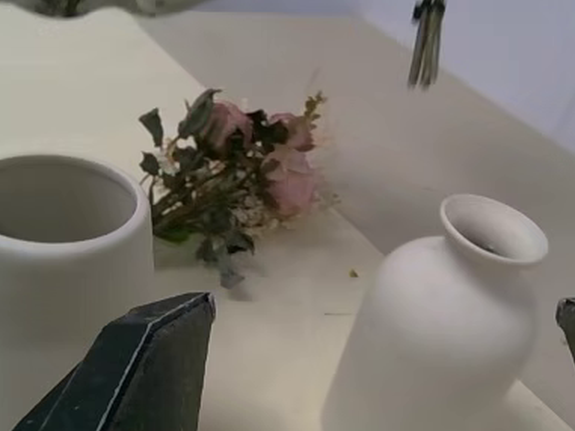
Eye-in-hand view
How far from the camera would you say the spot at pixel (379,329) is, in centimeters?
I'd say 25.3 centimeters.
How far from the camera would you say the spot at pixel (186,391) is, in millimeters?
It's about 88 millimeters away.
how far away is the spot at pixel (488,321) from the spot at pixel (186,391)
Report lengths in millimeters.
Around 175 millimeters.
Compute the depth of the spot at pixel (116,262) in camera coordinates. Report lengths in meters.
Depth: 0.188 meters.
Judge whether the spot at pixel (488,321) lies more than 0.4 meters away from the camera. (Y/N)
N
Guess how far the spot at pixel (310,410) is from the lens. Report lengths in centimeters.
Close to 32.1 centimeters.
